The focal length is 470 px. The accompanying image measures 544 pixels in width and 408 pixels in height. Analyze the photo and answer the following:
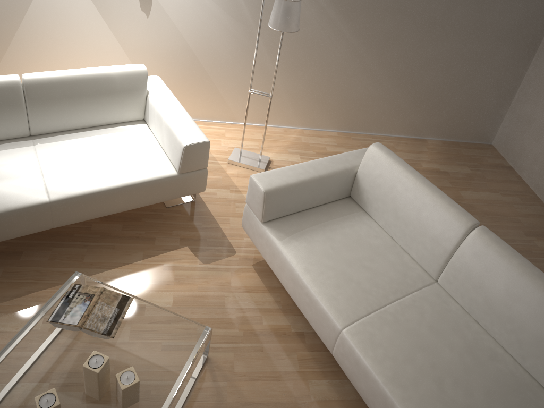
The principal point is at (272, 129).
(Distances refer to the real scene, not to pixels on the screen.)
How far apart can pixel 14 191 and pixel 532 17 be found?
3.90 m

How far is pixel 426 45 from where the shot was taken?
12.5ft

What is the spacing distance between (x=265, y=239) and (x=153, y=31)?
190cm

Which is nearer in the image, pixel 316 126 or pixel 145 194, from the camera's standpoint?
pixel 145 194

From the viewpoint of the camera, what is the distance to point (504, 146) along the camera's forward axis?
4.26m

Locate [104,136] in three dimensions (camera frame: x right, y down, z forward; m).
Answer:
(-1.04, 0.04, 2.88)

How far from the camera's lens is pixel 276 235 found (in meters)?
2.42

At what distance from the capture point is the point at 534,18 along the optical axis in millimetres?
3784

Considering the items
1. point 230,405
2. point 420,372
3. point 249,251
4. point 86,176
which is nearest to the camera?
point 420,372

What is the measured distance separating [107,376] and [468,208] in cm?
278

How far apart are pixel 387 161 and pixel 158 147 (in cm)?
138

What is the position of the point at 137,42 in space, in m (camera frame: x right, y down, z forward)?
(-1.03, -0.66, 3.54)

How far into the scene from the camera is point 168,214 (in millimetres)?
2962

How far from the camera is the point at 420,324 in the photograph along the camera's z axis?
6.78 feet

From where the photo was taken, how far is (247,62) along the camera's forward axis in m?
3.73

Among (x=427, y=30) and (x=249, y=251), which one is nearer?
(x=249, y=251)

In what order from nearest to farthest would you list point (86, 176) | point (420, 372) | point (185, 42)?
point (420, 372) → point (86, 176) → point (185, 42)

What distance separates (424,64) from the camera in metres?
3.91

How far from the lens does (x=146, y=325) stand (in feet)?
6.61

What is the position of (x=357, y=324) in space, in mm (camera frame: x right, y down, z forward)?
(371, 851, 2027)

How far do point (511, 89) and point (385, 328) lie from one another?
2.93 metres

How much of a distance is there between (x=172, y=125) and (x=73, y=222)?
0.77 m

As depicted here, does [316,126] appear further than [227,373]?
Yes
